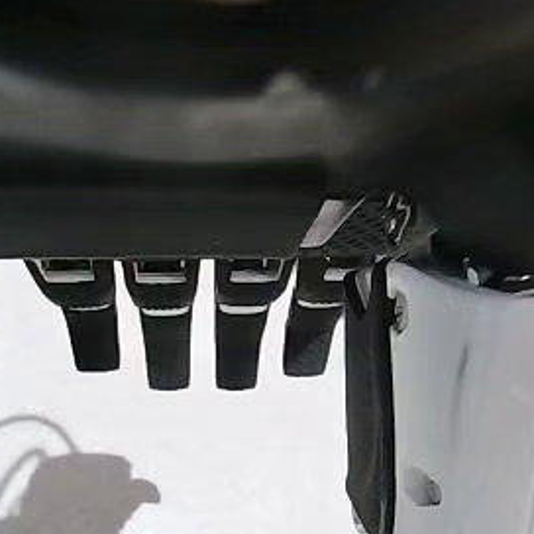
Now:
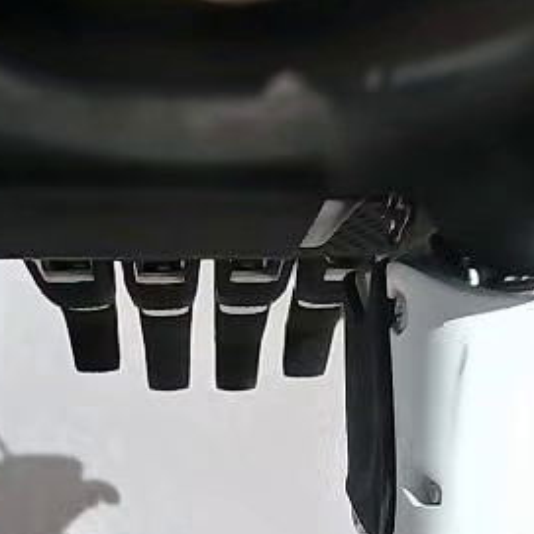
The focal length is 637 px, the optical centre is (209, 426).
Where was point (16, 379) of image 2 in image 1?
[7, 356]
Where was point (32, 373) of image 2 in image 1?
[21, 346]
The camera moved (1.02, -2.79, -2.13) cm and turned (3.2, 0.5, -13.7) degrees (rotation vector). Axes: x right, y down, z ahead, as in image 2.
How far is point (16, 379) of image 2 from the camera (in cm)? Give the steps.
Same point in image 1: (7, 356)
Lens distortion: small
Without the rotation = (7, 356) rotated by (-3.2, -0.5, 13.7) degrees = (20, 345)
Parallax in y = 345 − 379 = -34 px
Pixels from centre = 345 − 426 = -81 px
Depth = (focal length × move down − pixels from centre × move ahead) / parallax = (637 × (-2.79) − (-81) × (-2.13)) / (-34) = (-1777.23 − 172.53) / (-34) = -1949.76 / (-34) = 57.3 cm
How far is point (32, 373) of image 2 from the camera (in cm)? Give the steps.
Same point in image 1: (21, 346)
Lens distortion: small
Without the rotation = (21, 346) rotated by (-3.2, -0.5, 13.7) degrees = (36, 339)
Parallax in y = 339 − 373 = -34 px
Pixels from centre = 339 − 426 = -87 px
Depth = (focal length × move down − pixels from centre × move ahead) / parallax = (637 × (-2.79) − (-87) × (-2.13)) / (-34) = (-1777.23 − 185.31) / (-34) = -1962.54 / (-34) = 57.7 cm
